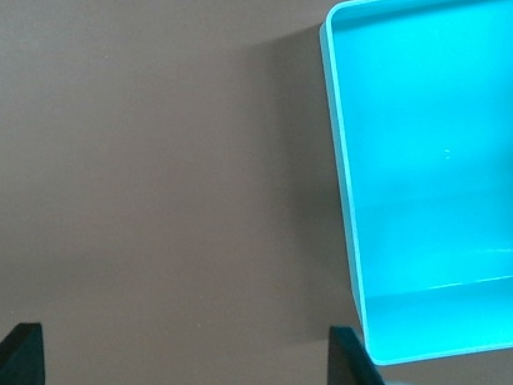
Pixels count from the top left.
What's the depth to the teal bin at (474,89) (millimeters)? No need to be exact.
About 478 mm
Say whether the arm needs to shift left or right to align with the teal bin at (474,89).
Right
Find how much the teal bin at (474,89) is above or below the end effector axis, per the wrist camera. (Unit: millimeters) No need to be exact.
94 mm up
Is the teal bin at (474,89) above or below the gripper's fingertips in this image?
Above
